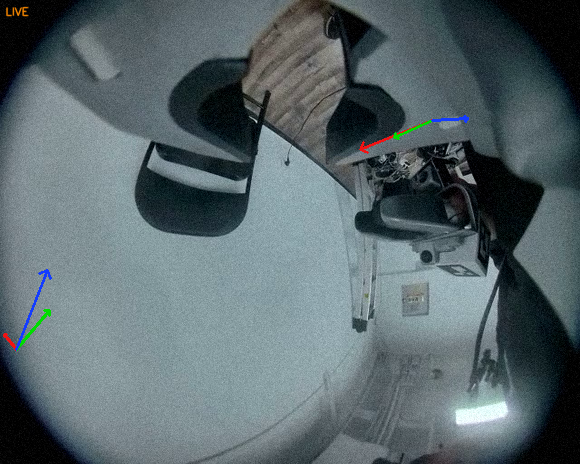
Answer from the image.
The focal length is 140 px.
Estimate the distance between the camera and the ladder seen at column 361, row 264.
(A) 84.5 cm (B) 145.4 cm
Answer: (B) 145.4 cm
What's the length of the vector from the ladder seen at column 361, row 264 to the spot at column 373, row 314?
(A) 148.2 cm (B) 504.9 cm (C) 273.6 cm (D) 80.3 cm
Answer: (D) 80.3 cm
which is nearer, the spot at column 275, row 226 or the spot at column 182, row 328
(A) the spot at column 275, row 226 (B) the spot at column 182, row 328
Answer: (B) the spot at column 182, row 328
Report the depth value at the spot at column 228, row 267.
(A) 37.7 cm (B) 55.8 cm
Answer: (B) 55.8 cm
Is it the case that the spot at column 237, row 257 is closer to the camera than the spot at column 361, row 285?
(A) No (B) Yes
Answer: (B) Yes
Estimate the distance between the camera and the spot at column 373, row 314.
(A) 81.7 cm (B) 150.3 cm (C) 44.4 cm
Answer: (B) 150.3 cm
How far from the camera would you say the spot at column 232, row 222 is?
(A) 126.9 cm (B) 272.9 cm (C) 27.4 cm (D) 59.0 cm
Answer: (D) 59.0 cm
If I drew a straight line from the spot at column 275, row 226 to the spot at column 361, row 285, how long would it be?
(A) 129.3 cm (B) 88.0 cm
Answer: (A) 129.3 cm
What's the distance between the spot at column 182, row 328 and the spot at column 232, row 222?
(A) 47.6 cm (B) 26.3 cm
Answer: (A) 47.6 cm
